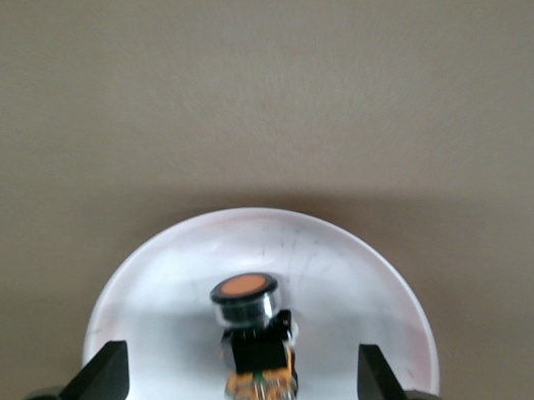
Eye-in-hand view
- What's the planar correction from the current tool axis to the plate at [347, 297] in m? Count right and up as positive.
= [+0.052, +0.007]
